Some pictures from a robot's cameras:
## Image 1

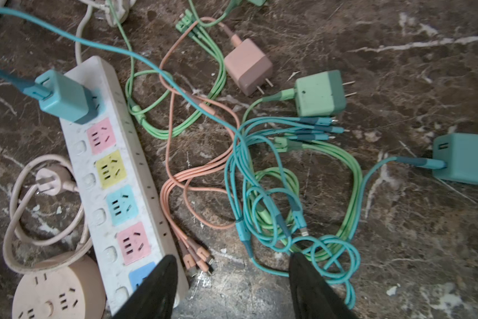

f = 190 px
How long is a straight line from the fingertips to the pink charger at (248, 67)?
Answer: 7.3 inches
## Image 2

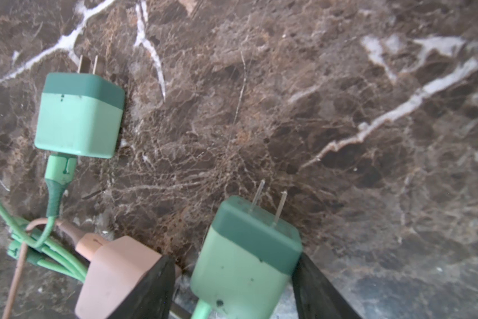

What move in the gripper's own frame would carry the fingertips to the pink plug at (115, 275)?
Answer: 2.4 inches left, 0.4 inches down and 0.1 inches forward
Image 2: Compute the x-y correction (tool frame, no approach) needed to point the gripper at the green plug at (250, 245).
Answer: 0.3 inches right and 0.6 inches up
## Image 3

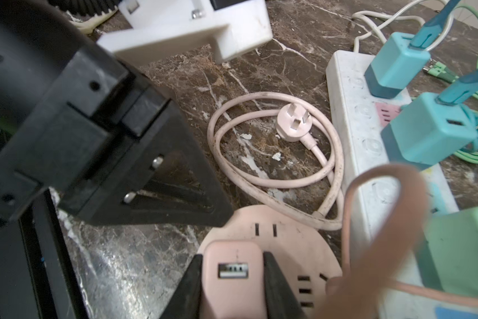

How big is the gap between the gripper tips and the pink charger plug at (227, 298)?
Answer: 0.9 inches
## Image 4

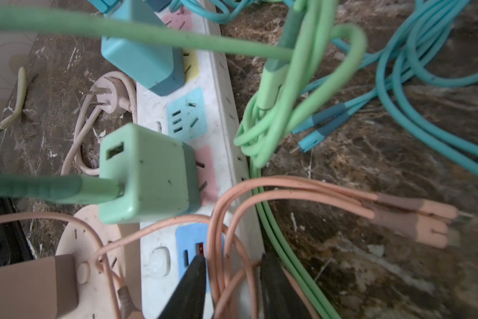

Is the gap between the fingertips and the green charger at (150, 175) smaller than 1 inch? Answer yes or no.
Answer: no
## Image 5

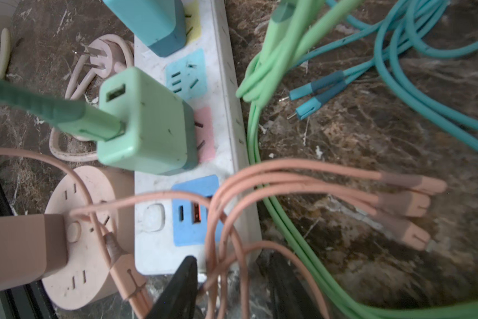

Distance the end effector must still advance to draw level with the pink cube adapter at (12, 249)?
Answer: 1.0 inches
